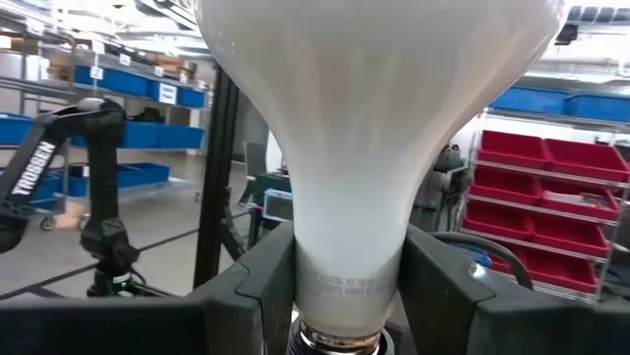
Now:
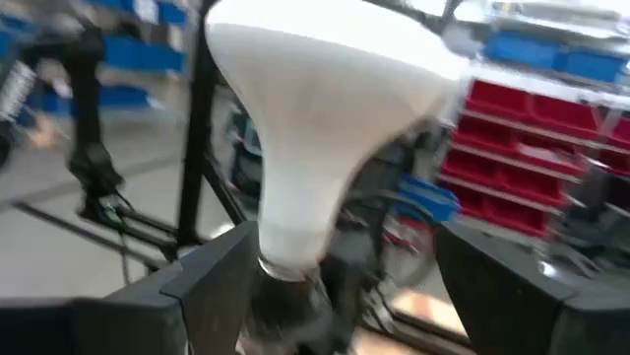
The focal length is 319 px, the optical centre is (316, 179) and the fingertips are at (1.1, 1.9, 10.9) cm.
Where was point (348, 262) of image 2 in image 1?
[402, 330]
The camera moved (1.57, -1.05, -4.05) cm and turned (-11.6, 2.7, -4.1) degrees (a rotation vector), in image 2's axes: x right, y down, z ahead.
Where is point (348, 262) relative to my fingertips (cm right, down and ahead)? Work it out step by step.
Same point in image 1: (402, 330)
Lens distortion: small
Corrected for the turn = (402, 330) rotated by (11.6, -2.7, 4.1) degrees = (373, 261)
Disparity in x = 373 - 348 = 25 px
Pixels from centre = 373 - 316 = 57 px
Depth = (focal length * move right - pixels from centre * move ahead) / disparity = (319 * 1.57 - 57 * (-4.05)) / 25 = (500.83 - (-230.85)) / 25 = 731.68 / 25 = 29.3 cm
Right of the camera = (x - centre x) * depth / focal length = (348 - 316) * 29.3 / 319 = 2.9 cm
Down from the camera = (y - centre y) * depth / focal length = (262 - 179) * 29.3 / 319 = 7.6 cm
From the fingertips = (right, down, depth) - fingertips = (2.9, 7.6, 29.3) - (1.1, 1.9, 10.9) = (1.8, 5.7, 18.4) cm
Between the fingers? no
